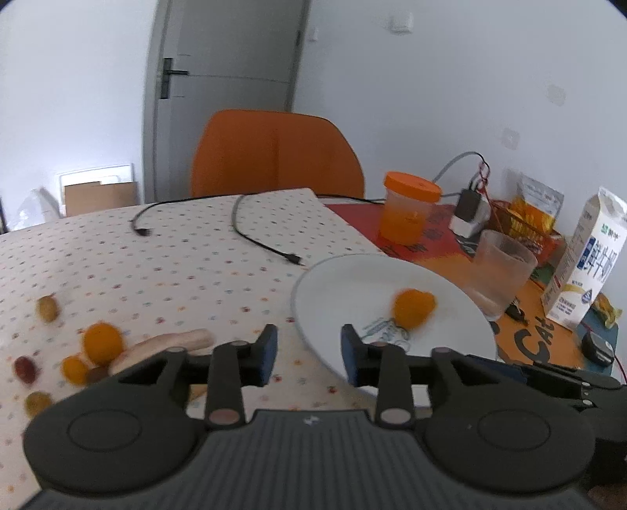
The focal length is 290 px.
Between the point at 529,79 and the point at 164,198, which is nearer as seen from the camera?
the point at 529,79

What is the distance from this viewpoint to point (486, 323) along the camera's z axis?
25.7 cm

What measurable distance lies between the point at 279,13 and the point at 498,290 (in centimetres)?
175.7

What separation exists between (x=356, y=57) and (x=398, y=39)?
0.879ft

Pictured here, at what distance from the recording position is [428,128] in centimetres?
84.7

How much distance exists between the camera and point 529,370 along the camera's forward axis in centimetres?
16.5

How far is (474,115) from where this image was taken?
683mm

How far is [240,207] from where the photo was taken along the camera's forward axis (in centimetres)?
48.5

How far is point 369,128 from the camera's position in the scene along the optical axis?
109.0 cm

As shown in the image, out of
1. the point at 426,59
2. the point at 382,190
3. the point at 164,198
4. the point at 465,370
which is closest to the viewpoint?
the point at 465,370

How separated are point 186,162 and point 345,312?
1505mm

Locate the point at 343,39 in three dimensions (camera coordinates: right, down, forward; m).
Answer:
(0.152, -1.052, 1.079)

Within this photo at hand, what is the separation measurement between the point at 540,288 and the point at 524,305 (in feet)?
0.388

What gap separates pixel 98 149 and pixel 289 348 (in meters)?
1.590

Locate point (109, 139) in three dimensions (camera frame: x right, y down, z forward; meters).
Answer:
(-1.066, -0.649, 1.169)

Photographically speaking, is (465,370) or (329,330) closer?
(465,370)

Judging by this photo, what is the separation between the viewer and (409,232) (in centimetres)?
46.2

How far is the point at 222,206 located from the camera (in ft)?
1.565

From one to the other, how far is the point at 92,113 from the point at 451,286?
5.536 ft

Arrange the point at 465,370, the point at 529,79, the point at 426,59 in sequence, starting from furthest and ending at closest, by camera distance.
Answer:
the point at 426,59 → the point at 529,79 → the point at 465,370

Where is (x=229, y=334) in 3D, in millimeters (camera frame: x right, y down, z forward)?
(-74, 64, 248)

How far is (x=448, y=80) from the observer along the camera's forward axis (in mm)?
722

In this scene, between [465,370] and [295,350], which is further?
[295,350]
